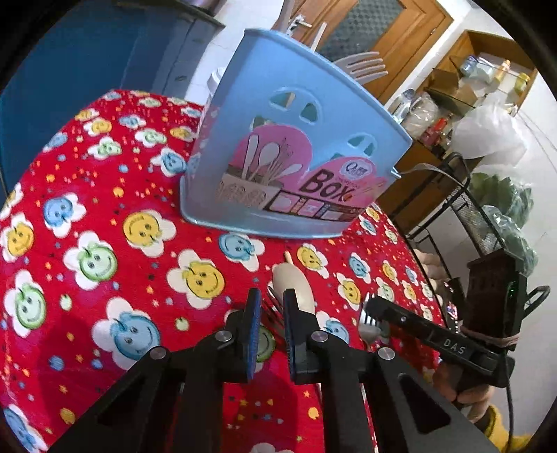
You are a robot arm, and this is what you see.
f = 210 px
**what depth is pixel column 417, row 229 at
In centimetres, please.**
67.0

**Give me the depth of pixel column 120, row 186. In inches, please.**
5.5

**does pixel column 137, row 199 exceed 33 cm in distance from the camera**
Nope

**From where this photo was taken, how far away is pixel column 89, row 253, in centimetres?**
9.9

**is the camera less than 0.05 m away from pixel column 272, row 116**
Nope

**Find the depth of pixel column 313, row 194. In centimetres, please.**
16.5

